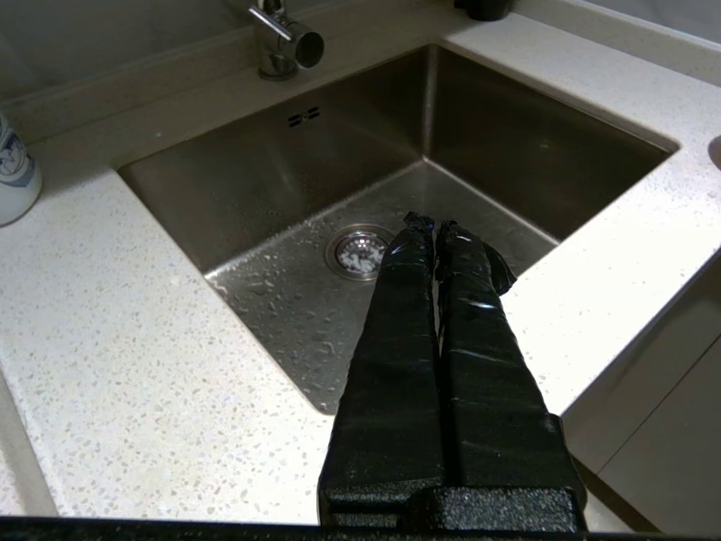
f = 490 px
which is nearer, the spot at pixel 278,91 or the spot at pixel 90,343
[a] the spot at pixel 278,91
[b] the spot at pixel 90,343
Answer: b
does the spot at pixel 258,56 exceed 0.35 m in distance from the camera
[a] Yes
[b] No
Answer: a
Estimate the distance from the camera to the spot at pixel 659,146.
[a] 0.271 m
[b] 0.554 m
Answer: b
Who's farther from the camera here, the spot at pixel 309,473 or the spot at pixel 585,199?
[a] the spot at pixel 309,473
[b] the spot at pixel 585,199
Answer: b
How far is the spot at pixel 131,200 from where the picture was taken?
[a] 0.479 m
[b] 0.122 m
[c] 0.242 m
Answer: a
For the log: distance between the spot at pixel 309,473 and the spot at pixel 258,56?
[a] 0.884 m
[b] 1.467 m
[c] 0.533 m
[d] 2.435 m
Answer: c
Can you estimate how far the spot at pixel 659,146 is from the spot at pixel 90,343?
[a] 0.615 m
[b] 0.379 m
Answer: a
